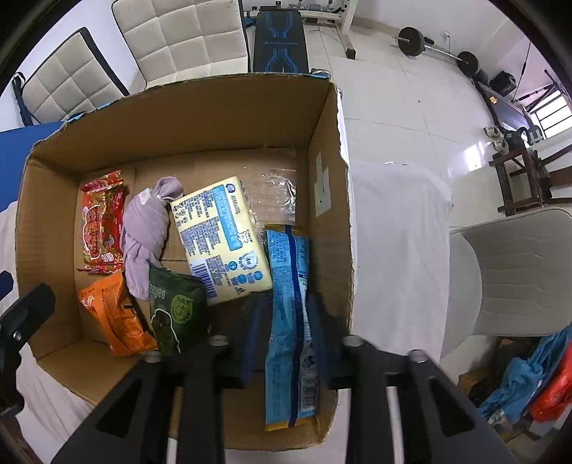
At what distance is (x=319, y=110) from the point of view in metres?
0.137

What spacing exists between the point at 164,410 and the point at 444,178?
1393 mm

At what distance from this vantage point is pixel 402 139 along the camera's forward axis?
3.213ft

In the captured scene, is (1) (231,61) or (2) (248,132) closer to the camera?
(2) (248,132)

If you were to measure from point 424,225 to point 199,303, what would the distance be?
24.7 centimetres

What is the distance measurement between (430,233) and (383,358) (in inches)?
8.41

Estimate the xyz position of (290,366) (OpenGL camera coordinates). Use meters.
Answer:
(0.003, -0.084, -0.131)

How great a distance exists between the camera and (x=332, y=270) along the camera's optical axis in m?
0.128

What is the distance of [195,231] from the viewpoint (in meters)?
0.151

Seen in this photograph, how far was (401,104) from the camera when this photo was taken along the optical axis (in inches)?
39.43

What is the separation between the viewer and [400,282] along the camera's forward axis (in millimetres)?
215

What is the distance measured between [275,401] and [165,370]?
0.299ft

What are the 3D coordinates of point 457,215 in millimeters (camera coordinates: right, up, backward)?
(981, 152, -970)

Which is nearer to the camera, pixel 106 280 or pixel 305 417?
pixel 305 417

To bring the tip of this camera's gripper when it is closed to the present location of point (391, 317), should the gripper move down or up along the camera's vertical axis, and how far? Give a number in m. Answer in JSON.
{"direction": "down", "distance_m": 0.046}

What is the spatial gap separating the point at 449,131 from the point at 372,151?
70.2cm

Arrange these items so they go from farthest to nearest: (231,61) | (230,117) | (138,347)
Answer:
(231,61), (138,347), (230,117)

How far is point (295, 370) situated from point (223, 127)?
19.2 centimetres

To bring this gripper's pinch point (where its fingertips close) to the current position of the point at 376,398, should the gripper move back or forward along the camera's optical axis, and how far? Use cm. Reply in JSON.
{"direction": "back", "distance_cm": 8.2}

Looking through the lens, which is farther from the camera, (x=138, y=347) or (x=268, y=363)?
(x=138, y=347)

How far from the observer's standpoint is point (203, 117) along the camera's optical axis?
14.2 centimetres

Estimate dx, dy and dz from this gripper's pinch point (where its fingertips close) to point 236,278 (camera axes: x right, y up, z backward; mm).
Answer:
(-36, 10, -22)

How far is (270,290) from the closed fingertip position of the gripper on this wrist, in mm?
29

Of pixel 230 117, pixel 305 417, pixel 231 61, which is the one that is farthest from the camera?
pixel 231 61

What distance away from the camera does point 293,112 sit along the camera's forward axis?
0.465 ft

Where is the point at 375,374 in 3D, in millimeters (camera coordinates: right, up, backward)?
(29, -43, -57)

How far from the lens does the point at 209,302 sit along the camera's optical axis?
0.504 feet
